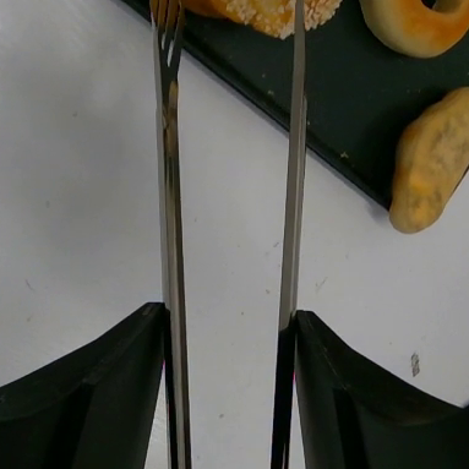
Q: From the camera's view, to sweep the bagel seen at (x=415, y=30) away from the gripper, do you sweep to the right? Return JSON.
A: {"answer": "yes"}
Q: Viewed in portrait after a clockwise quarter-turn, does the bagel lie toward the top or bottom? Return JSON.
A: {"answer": "bottom"}
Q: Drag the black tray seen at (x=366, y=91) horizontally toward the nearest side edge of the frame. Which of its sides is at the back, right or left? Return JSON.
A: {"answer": "left"}
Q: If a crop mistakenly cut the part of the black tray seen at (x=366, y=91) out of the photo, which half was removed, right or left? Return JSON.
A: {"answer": "right"}
